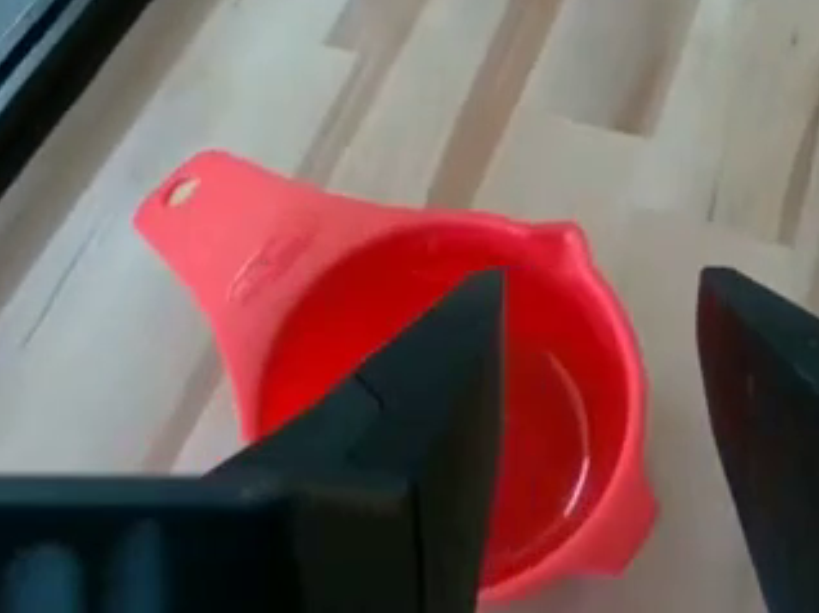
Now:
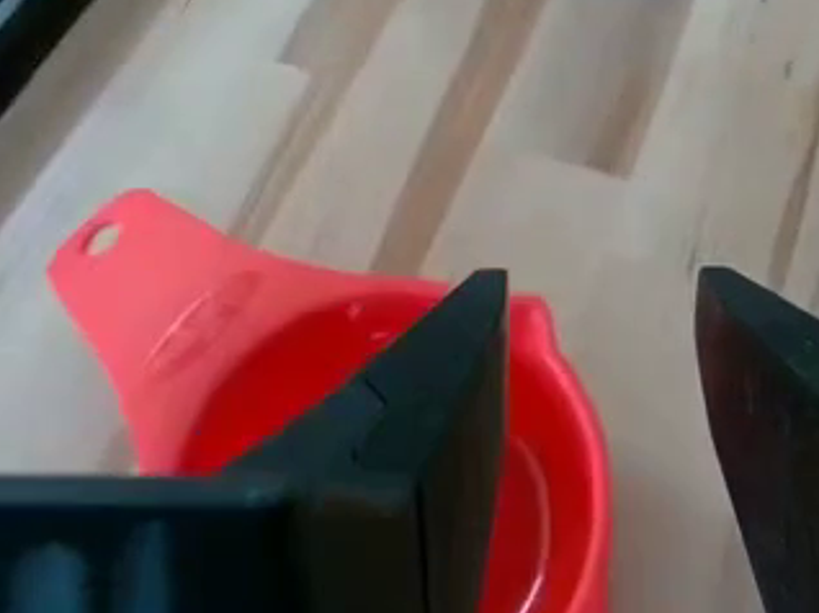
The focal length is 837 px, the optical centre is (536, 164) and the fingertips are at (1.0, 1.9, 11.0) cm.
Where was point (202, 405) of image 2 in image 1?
[280, 323]
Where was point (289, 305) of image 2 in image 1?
[353, 238]
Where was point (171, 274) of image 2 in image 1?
[244, 218]
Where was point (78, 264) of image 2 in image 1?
[161, 213]
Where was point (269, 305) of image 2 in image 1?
[335, 239]
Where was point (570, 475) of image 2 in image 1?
[606, 386]
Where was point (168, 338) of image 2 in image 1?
[246, 270]
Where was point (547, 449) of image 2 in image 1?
[581, 366]
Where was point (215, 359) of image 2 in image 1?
[289, 285]
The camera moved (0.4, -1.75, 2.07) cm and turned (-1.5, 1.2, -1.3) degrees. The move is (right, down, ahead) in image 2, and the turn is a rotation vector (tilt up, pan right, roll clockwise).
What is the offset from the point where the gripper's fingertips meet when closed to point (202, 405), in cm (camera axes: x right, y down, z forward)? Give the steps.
Same point in image 1: (280, 323)
Lens distortion: small
Corrected for the turn = (280, 323) rotated by (1.5, -1.2, 1.3) degrees = (259, 295)
Disparity in y = 295 - 405 = -110 px
Pixels from centre = 295 - 164 = 131 px
Depth = (focal length · move down - pixels from centre · move ahead) / disparity = (837 · (-1.75) - 131 · 2.07) / (-110) = (-1464.75 - 271.17) / (-110) = -1735.92 / (-110) = 15.8 cm
Right of the camera = (x - centre x) · depth / focal length = (202 - 536) · 15.8 / 837 = -6.3 cm
Down from the camera = (y - centre y) · depth / focal length = (405 - 164) · 15.8 / 837 = 4.5 cm
From the fingertips = (right, down, depth) - fingertips = (-6.3, 4.5, 15.8) - (1.0, 1.9, 11.0) = (-7.3, 2.6, 4.8) cm
Between the fingers? no
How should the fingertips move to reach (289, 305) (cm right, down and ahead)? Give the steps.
Same point in image 1: (353, 238)
Lens distortion: small
Corrected for the turn = (353, 238) rotated by (1.5, -1.2, 1.3) degrees = (334, 212)
Disparity in y = 212 - 305 = -93 px
Pixels from centre = 212 - 164 = 48 px
Depth = (focal length · move down - pixels from centre · move ahead) / disparity = (837 · (-1.75) - 48 · 2.07) / (-93) = (-1464.75 - 99.36) / (-93) = -1564.11 / (-93) = 16.8 cm
Right of the camera = (x - centre x) · depth / focal length = (289 - 536) · 16.8 / 837 = -5.0 cm
Down from the camera = (y - centre y) · depth / focal length = (305 - 164) · 16.8 / 837 = 2.8 cm
From the fingertips = (right, down, depth) - fingertips = (-5.0, 2.8, 16.8) - (1.0, 1.9, 11.0) = (-6.0, 0.9, 5.8) cm
Between the fingers? no
